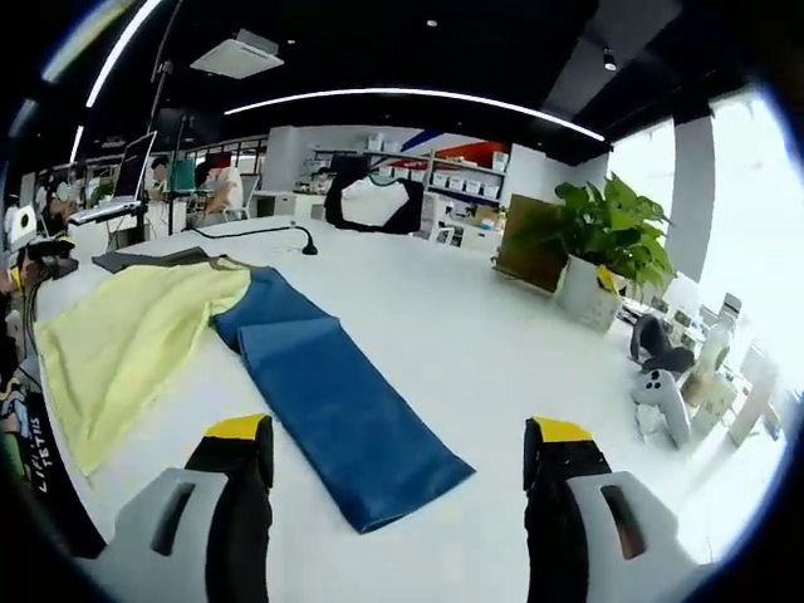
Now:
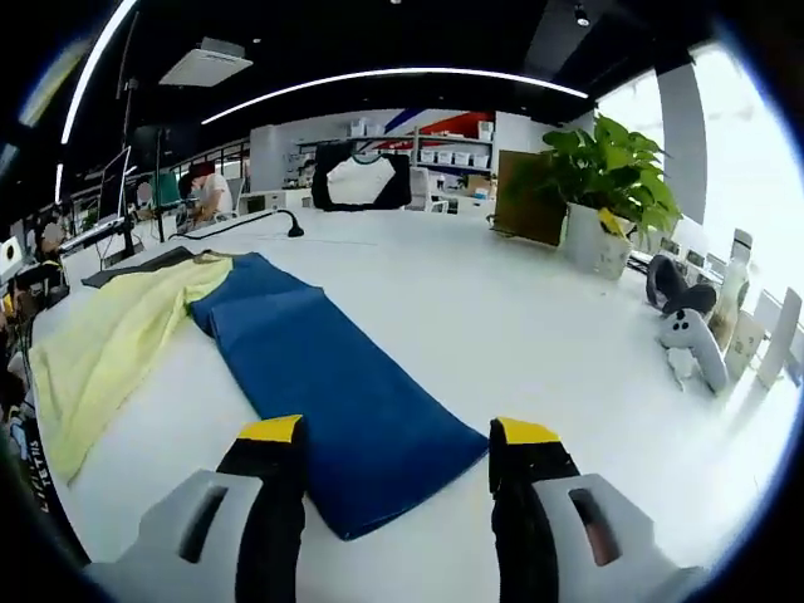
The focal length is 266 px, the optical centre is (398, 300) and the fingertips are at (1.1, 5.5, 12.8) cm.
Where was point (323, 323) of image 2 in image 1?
[339, 355]
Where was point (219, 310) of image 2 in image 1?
[246, 331]
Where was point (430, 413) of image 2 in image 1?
[427, 443]
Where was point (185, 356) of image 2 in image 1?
[211, 369]
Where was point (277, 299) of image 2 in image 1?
[297, 326]
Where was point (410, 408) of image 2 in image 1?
[411, 438]
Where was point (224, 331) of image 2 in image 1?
[251, 351]
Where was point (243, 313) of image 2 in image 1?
[268, 338]
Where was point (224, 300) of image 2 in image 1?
[248, 320]
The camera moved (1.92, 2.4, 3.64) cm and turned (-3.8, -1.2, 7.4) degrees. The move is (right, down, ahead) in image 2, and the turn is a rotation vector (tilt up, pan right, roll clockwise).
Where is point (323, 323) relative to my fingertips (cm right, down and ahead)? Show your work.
Same point in image 1: (339, 355)
Lens distortion: small
With the camera's turn undone = (339, 355) rotated by (3.8, 1.2, -7.4) degrees = (352, 343)
Shift in x = 352 - 323 = 29 px
Pixels from centre = 352 - 398 = -46 px
Depth = (focal length * move right - pixels from centre * move ahead) / shift = (266 * 1.92 - (-46) * 3.64) / 29 = (510.72 - (-167.44)) / 29 = 678.16 / 29 = 23.4 cm
Right of the camera ~ -6.8 cm
Down from the camera ~ 2.1 cm
Offset = (right, down, depth) - fingertips = (-6.8, 2.1, 23.4) - (1.1, 5.5, 12.8) = (-7.9, -3.4, 10.6) cm
Between the fingers? no
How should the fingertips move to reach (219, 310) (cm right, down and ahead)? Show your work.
Same point in image 1: (246, 331)
Lens distortion: too large to triangulate
Depth by eye ~ 19.5 cm
Right of the camera ~ -15.8 cm
Down from the camera ~ 0.9 cm
Offset = (right, down, depth) - fingertips = (-15.8, 0.9, 19.5) - (1.1, 5.5, 12.8) = (-16.9, -4.6, 6.7) cm
Between the fingers? no
